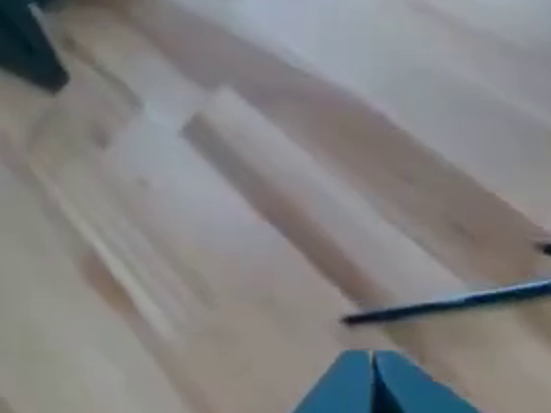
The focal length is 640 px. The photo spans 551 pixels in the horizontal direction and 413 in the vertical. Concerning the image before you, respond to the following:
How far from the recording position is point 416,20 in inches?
14.95

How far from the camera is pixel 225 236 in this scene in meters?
0.367

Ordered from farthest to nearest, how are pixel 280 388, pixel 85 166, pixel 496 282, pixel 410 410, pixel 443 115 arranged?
pixel 85 166, pixel 443 115, pixel 280 388, pixel 496 282, pixel 410 410

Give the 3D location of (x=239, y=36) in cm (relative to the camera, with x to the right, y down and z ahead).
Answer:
(-2.3, -11.1, 43.5)

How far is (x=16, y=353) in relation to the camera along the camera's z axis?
1.295 feet

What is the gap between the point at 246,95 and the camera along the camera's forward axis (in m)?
0.409

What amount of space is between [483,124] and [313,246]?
0.355 ft

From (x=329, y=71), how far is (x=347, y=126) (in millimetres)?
44

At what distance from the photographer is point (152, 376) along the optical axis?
34.6 centimetres

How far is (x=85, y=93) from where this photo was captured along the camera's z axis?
18.73 inches

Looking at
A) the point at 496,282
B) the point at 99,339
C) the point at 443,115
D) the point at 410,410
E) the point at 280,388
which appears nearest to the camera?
the point at 410,410

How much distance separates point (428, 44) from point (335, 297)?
15.6cm

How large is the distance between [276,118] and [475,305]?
0.168m

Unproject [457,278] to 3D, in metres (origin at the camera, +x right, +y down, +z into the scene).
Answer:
(0.087, 0.034, 0.299)

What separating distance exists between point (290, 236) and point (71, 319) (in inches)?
5.72

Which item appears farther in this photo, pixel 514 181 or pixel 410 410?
pixel 514 181

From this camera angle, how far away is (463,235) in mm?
308

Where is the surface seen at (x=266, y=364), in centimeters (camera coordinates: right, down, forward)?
(-0.4, 8.0, 32.1)

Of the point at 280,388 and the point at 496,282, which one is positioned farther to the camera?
the point at 280,388

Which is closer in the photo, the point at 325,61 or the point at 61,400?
the point at 61,400

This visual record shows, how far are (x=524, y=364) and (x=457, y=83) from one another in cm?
15.8

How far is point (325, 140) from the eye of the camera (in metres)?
0.368

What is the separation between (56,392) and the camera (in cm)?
36.9
